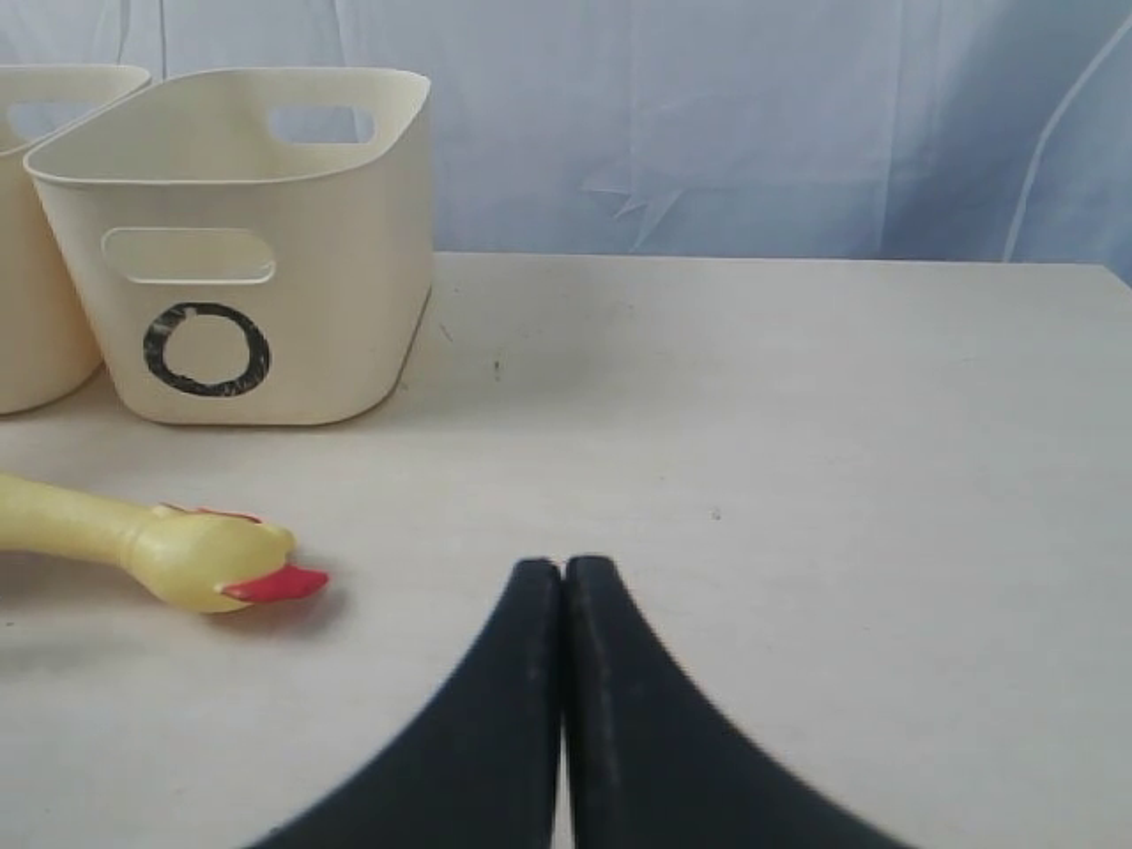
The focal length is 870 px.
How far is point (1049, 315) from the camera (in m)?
0.598
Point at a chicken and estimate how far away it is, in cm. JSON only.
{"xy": [206, 561], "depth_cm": 34.9}
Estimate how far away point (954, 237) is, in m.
0.812
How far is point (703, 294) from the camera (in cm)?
62.9
